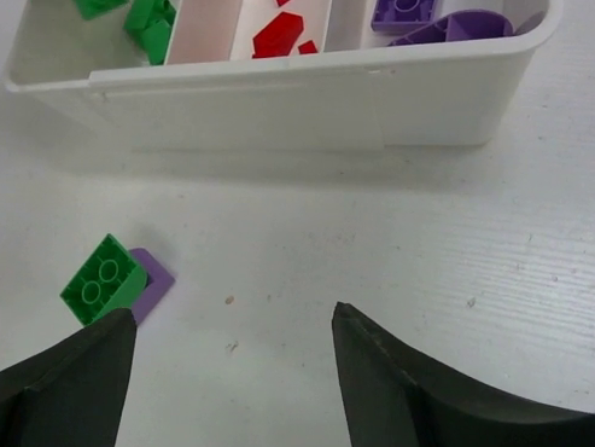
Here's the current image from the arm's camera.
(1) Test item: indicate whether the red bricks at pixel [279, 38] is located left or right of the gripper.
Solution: right
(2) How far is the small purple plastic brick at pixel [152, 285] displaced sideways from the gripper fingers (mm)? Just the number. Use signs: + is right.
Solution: -52
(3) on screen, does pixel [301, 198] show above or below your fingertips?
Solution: above
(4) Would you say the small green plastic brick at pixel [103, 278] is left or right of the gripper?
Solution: left
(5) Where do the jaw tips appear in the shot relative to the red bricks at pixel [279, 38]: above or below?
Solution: below
